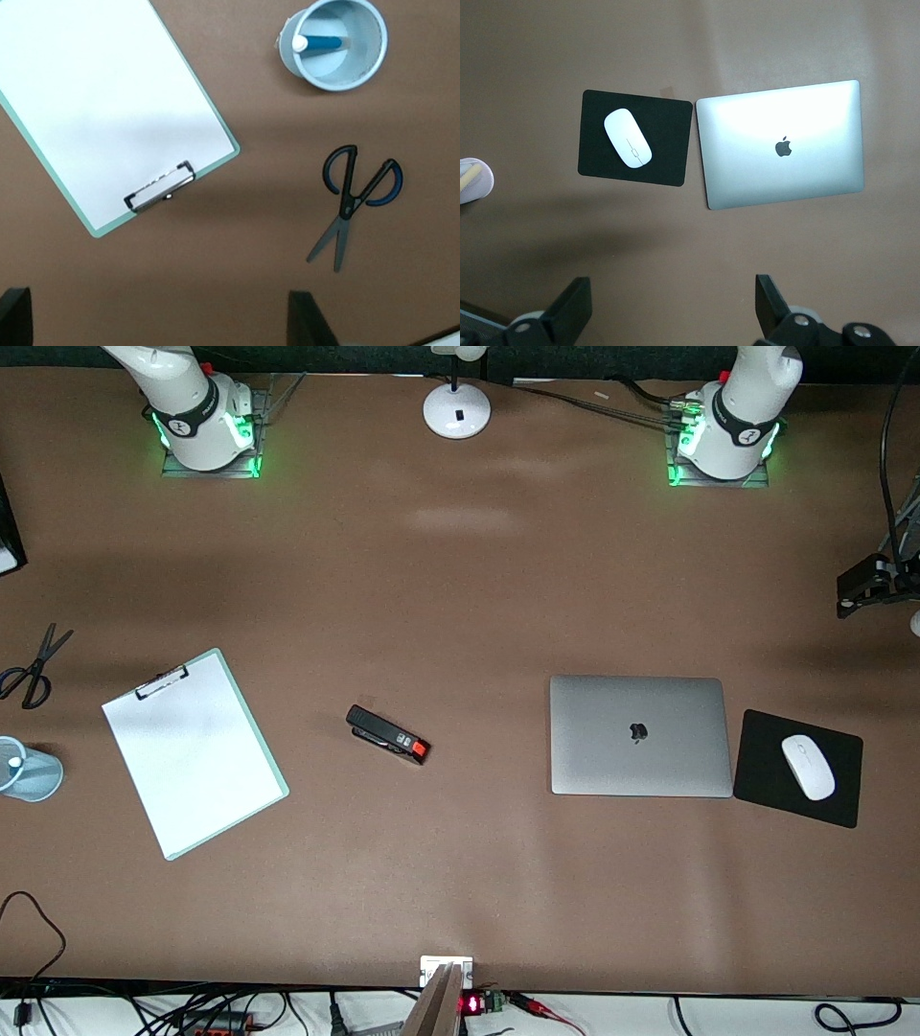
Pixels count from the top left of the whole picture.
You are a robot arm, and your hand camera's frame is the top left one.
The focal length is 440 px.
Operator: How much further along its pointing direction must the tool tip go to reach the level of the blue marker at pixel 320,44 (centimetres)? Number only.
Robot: 31.4
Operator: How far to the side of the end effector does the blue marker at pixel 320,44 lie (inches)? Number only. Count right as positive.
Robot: +5.9
